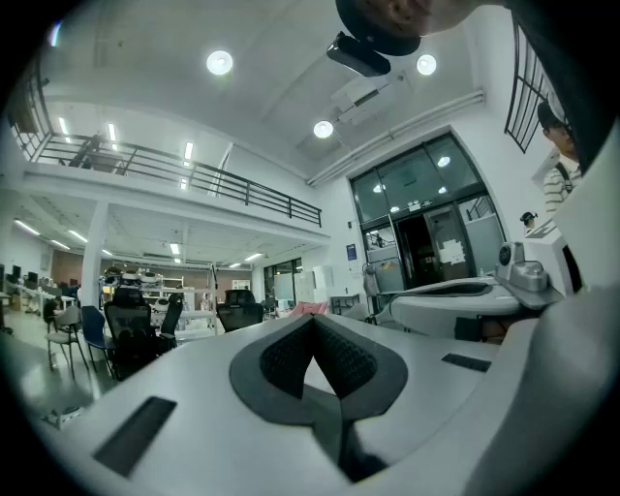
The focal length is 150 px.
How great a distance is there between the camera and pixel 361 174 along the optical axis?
4649 mm

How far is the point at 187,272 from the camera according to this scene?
5637 mm

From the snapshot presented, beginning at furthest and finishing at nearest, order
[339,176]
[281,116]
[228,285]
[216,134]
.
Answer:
[228,285]
[339,176]
[281,116]
[216,134]

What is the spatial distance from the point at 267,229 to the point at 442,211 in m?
4.357

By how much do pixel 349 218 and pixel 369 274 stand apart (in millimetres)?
1836

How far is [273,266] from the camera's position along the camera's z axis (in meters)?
7.164

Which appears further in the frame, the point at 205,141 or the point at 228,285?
the point at 228,285

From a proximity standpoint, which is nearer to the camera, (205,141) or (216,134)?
(216,134)

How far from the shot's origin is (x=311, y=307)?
2.433m

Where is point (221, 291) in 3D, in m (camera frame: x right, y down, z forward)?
(-4.467, 2.334, 6.492)

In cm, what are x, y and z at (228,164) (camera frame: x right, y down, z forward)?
(-212.3, -208.8, 320.1)

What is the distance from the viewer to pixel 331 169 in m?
4.689

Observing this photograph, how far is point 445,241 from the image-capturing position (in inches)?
111.02

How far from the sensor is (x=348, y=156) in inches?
165.63

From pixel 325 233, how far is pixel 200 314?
398.9 cm

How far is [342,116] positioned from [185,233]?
203.70 inches

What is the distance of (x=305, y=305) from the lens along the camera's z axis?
253.3cm

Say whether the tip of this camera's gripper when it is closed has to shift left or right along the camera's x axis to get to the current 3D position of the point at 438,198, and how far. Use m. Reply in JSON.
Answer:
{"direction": "right", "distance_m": 3.287}

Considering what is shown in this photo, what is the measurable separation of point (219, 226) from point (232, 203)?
20.30 inches

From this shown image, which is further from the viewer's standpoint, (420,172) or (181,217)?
(420,172)

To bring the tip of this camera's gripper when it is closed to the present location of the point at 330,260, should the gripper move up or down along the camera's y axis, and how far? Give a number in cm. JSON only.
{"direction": "down", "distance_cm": 45.4}

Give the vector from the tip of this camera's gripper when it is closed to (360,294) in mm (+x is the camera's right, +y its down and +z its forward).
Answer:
(1435, 1357, 3816)

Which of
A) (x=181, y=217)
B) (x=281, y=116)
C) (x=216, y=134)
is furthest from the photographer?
(x=281, y=116)

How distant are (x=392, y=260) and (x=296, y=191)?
12.175 feet

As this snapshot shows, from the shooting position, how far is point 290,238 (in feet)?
12.746

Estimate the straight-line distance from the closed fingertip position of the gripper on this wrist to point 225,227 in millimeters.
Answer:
3151

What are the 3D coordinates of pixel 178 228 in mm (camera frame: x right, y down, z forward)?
(-3272, -415, 2894)
